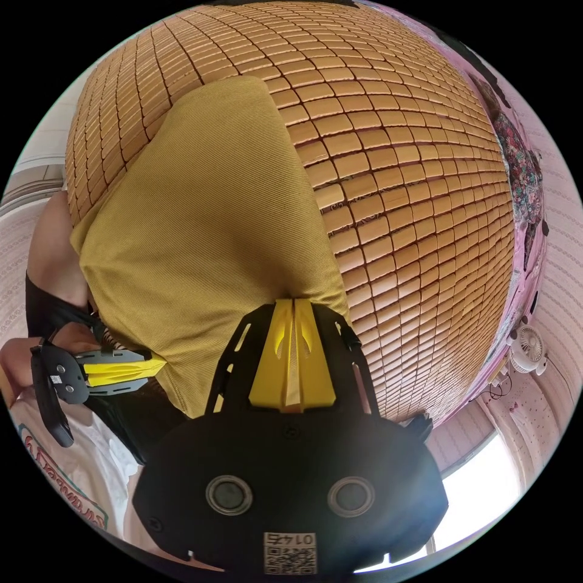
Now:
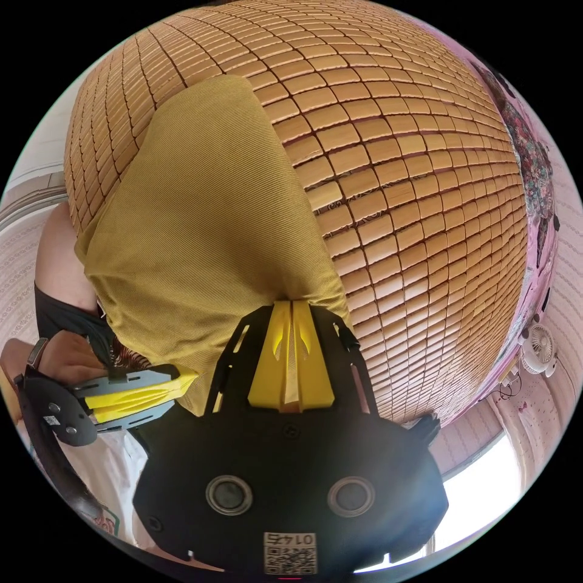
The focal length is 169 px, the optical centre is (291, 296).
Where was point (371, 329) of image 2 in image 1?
[367, 326]
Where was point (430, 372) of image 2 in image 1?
[422, 370]
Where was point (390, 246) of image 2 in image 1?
[385, 246]
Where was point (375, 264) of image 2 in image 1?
[372, 263]
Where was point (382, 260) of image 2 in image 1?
[379, 259]
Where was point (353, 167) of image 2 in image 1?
[354, 172]
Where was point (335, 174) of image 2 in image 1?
[339, 177]
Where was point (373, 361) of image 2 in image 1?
[368, 358]
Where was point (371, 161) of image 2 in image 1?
[371, 168]
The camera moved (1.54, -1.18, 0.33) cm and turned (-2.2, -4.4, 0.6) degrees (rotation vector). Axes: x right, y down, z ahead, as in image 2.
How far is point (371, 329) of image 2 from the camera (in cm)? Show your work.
In image 1: (367, 326)
Lens distortion: too large to triangulate
Depth by eye ≈ 20.5 cm
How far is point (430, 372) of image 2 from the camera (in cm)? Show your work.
In image 1: (422, 370)
Lens distortion: too large to triangulate
Depth by eye ≈ 25.4 cm
